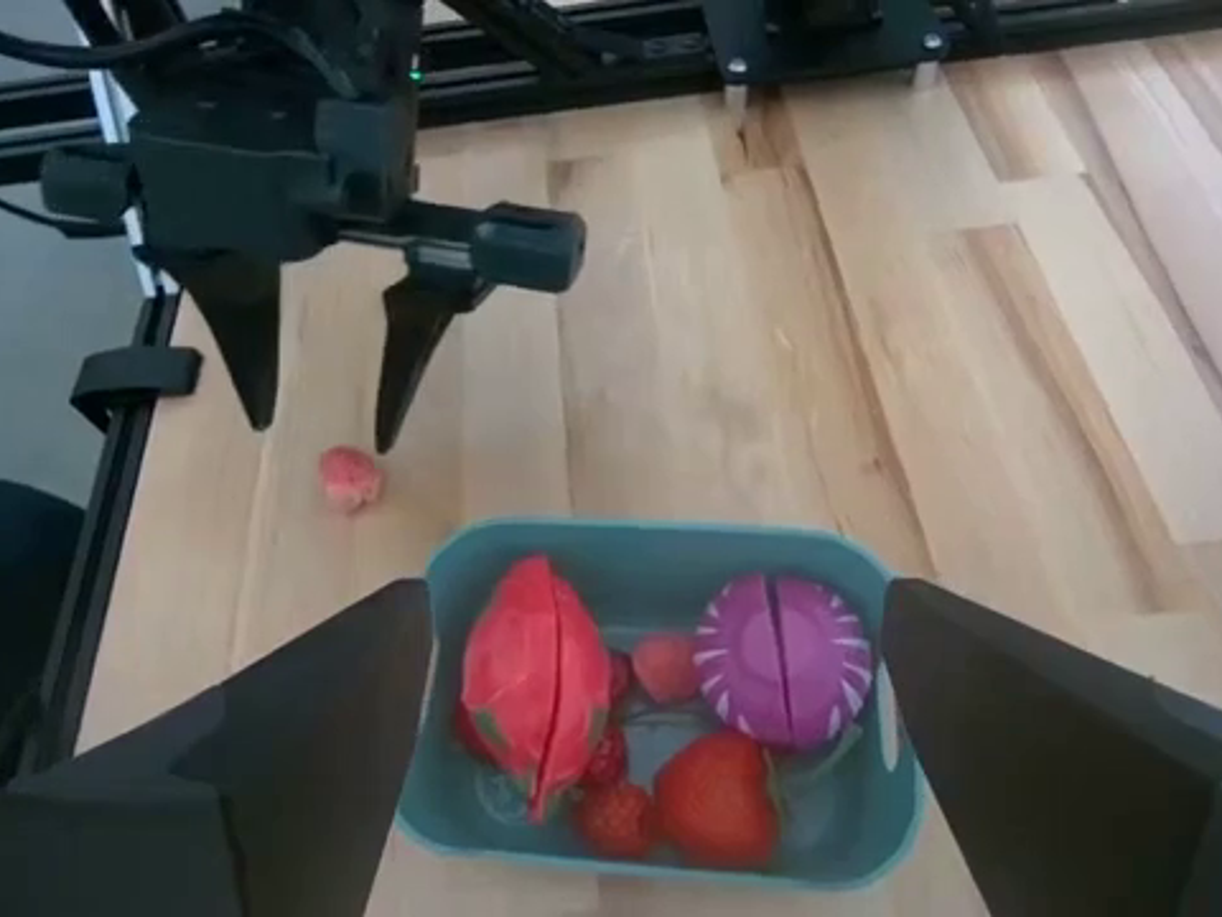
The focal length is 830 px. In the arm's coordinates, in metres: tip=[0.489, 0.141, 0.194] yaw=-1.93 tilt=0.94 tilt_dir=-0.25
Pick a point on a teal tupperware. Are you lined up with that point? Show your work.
Teal tupperware: pixel (660, 566)
Going straight down, the gripper lands at: (706, 823)
Error right in the picture ≈ -0.010 m
Error up in the picture ≈ 0.081 m
Picture right, in the arm's axes = (cos(yaw), sin(yaw)) = (cos(-1.93), sin(-1.93)) = (-0.352, -0.936)
Picture up, in the arm's axes = (-sin(yaw), cos(yaw)) = (0.936, -0.352)
Move = error right × picture right + error up × picture up = -0.010 × (-0.352, -0.936) + 0.081 × (0.936, -0.352) = (0.079, -0.019) m
Goal = tip + move = (0.489, 0.141) + (0.079, -0.019) = (0.568, 0.122) m
Length of the move = √(0.079² + (-0.019)²) = 0.081 m
Lined up (within 0.02 m)? 0.081 ≥ 0.02, so no
